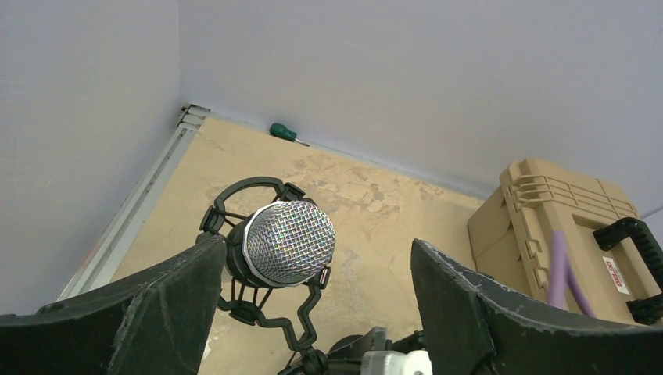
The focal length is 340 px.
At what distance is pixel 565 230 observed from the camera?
0.50 meters

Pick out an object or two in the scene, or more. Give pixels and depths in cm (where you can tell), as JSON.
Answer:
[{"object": "beige hard case", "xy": [547, 211], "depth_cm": 52.7}, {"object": "sticker", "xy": [615, 275], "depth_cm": 49.5}, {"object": "silver mesh-headed microphone", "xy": [288, 243]}]

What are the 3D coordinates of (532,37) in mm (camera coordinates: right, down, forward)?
(335, -263, 569)

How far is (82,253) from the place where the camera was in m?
0.49

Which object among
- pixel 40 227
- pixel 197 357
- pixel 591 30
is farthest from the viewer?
pixel 591 30

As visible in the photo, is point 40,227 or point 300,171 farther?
point 300,171

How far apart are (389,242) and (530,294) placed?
0.25 m

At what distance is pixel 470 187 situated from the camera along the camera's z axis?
0.84 metres

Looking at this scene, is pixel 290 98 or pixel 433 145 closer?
pixel 290 98

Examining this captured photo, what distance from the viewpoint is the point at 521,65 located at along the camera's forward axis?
0.61 metres

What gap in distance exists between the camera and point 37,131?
35.6 centimetres

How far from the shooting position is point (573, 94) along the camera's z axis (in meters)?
0.64

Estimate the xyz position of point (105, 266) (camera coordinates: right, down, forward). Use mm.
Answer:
(-339, 111, 488)

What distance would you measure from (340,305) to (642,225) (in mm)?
462

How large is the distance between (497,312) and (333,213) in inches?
23.30

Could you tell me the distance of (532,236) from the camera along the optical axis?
51.7 centimetres

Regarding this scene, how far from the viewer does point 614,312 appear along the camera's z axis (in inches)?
16.65

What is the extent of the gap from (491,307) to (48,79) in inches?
18.15
